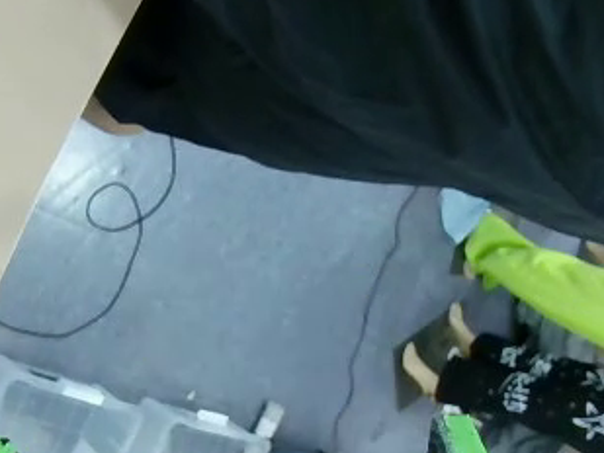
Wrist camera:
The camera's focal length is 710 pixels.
Give me the depth of the spot at (339, 284). A rough figure will do. Tell me briefly.
About 7 feet from the camera.
Let me know the depth of the spot at (472, 248). A rough figure will do. Tell me briefly.
About 8 feet from the camera.
please estimate depth for the spot at (360, 452)
A rough figure will do. Tell me briefly.
Looks like 8 feet.
Report the point-to-point distance between the spot at (26, 452) and the spot at (360, 452). A rough figure will do. Tell me briefly.
Somewhere around 4 feet.
Estimate the distance from the camera to the spot at (79, 309). A rough figure will do. Answer in a sentence.
The depth is 5 feet.
What's the depth of the spot at (26, 452) in this frame? A rough figure will do. Tell me briefly.
Depth: 5 feet.
